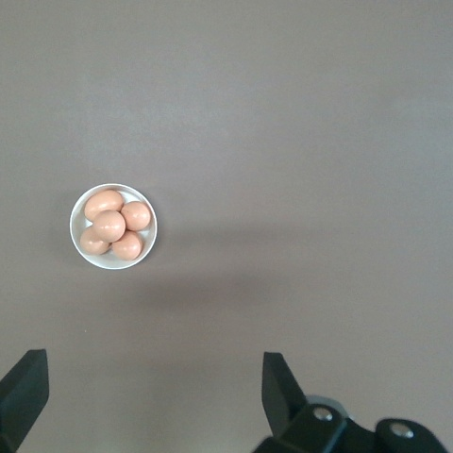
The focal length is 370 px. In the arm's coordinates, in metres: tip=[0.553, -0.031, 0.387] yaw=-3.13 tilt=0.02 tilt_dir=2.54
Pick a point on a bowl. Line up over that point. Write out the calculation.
Bowl: at (109, 260)
Spot straight below the gripper: (169, 234)
Error right in the picture ≈ -0.084 m
Error up in the picture ≈ -0.030 m
Picture right, in the arm's axes = (cos(yaw), sin(yaw)) = (cos(-3.13), sin(-3.13)) = (-1.000, -0.012)
Picture up, in the arm's axes = (-sin(yaw), cos(yaw)) = (0.012, -1.000)
Move = error right × picture right + error up × picture up = -0.084 × (-1.000, -0.012) + (-0.030) × (0.012, -1.000) = (0.084, 0.031) m
Target = tip + move = (0.553, -0.031) + (0.084, 0.031) = (0.637, 0.000) m
Distance to move = √(0.084² + 0.031²) = 0.090 m
Lined up before the move (within 0.02 m)? 0.090 ≥ 0.02, so no
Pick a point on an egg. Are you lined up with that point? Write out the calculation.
Egg: at (107, 200)
Spot straight below the gripper: (169, 234)
Error right in the picture ≈ -0.084 m
Error up in the picture ≈ 0.054 m
Picture right, in the arm's axes = (cos(yaw), sin(yaw)) = (cos(-3.13), sin(-3.13)) = (-1.000, -0.012)
Picture up, in the arm's axes = (-sin(yaw), cos(yaw)) = (0.012, -1.000)
Move = error right × picture right + error up × picture up = -0.084 × (-1.000, -0.012) + 0.054 × (0.012, -1.000) = (0.085, -0.053) m
Target = tip + move = (0.553, -0.031) + (0.085, -0.053) = (0.638, -0.084) m
Distance to move = √(0.085² + (-0.053)²) = 0.100 m
Lined up (within 0.02 m)? 0.100 ≥ 0.02, so no
